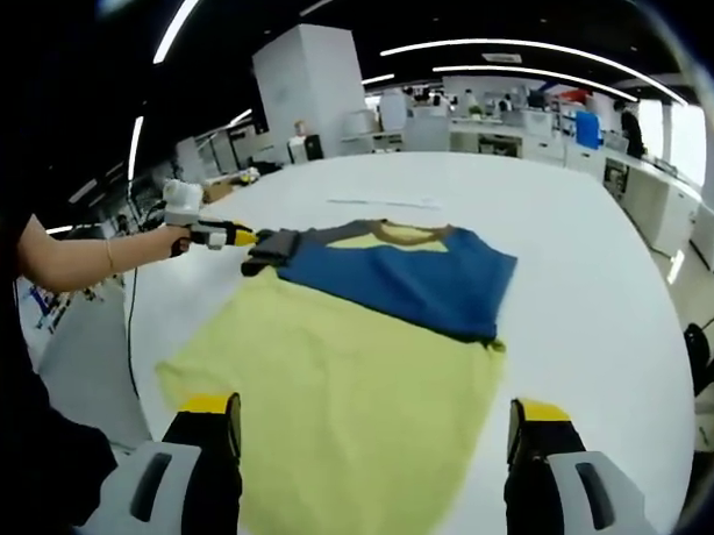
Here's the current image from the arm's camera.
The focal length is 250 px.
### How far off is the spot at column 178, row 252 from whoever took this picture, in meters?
0.361 m.

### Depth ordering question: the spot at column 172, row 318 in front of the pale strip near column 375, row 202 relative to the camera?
Yes.

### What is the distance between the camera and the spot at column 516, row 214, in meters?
0.378 m.

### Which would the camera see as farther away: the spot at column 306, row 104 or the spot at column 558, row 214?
The spot at column 306, row 104.

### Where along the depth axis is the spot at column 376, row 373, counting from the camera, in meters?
0.195 m.

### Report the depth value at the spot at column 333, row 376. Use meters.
0.202 m.

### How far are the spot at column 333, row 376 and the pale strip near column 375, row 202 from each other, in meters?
0.410 m.

